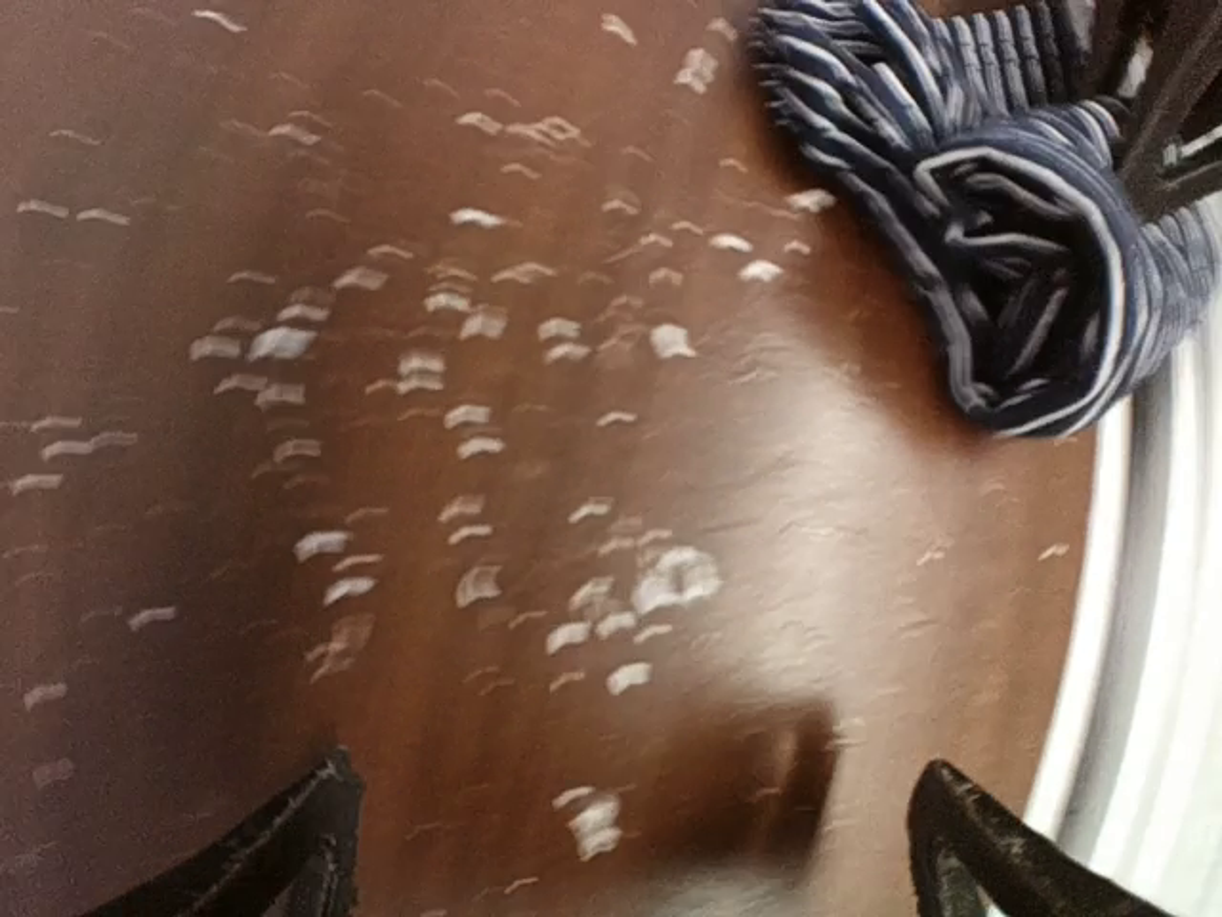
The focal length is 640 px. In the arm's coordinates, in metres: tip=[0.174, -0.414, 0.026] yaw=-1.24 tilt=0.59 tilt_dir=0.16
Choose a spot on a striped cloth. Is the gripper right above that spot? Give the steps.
Striped cloth: pixel (1012, 205)
Where the gripper would land: (625, 770)
Gap right in the image: about 0.070 m
Gap up in the image: about 0.103 m
Image right, in the arm's axes = (cos(yaw), sin(yaw)) = (cos(-1.24), sin(-1.24)) = (0.325, -0.946)
Image up, in the arm's axes = (-sin(yaw), cos(yaw)) = (0.946, 0.325)
Move = gap right * image right + gap up * image up = 0.070 * (0.325, -0.946) + 0.103 * (0.946, 0.325) = (0.120, -0.033) m
New position = tip + move = (0.174, -0.414) + (0.120, -0.033) = (0.294, -0.447) m
Length of the move = sqrt(0.120^2 + (-0.033)^2) = 0.124 m
Lined up (within 0.02 m)? 0.124 >= 0.02, so no
